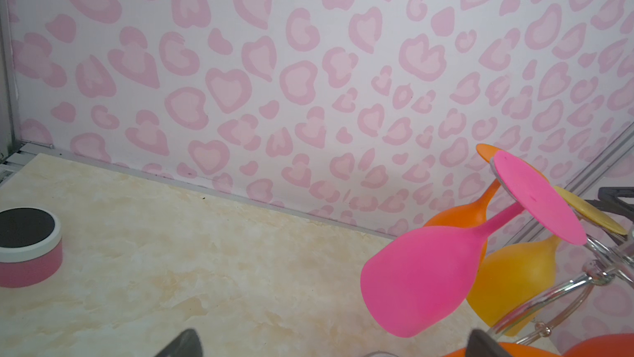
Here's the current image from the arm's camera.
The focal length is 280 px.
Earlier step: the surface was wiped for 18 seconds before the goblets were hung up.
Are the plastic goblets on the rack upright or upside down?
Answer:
They are hanging upside down, with their bases at the top.
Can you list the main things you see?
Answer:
I see pink, orange and yellow goblets on a metal rack, a round pink container with a dark top, a beige marbled surface and a wall covering with pink hearts.
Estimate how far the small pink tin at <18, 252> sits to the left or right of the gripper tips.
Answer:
left 31 centimeters
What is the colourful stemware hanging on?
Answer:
It is hanging on a shiny metal rack.
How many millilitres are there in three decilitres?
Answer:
300 millilitres
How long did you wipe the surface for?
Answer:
I wiped the surface for 18 seconds.
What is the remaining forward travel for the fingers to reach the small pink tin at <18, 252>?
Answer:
16 centimeters
